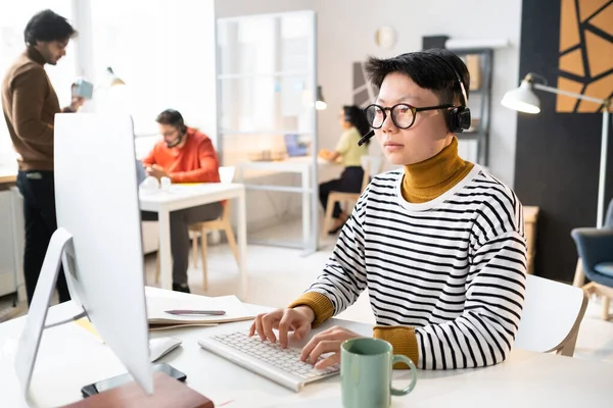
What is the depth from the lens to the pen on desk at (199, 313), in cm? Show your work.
Edges: (165, 312), (226, 313)
True size across the line of sight ≈ 12.9 cm
Apparent size = √((226 − 165)² + (313 − 312)²) = 61 px
Focal length ≈ 630 px
Depth = focal length × true size ÷ apparent size = 630 × 12.9 ÷ 61 = 133.2 cm
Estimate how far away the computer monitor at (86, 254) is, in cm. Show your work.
Edges: (127, 114), (130, 374)
True size across the line of sight ≈ 34.9 cm
Apparent size = √((130 − 127)² + (374 − 114)²) = 260 px
Depth = focal length × true size ÷ apparent size = 630 × 34.9 ÷ 260 = 84.6 cm
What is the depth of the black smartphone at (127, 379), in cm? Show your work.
Edges: (80, 389), (184, 373)
True size across the line of sight ≈ 16.9 cm
Apparent size = √((184 − 80)² + (389 − 373)²) = 105 px
Depth = focal length × true size ÷ apparent size = 630 × 16.9 ÷ 105 = 101.4 cm
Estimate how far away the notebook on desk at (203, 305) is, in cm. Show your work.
Edges: (147, 314), (252, 311)
True size across the line of sight ≈ 22.9 cm
Apparent size = √((252 − 147)² + (314 − 311)²) = 105 px
Depth = focal length × true size ÷ apparent size = 630 × 22.9 ÷ 105 = 137.4 cm
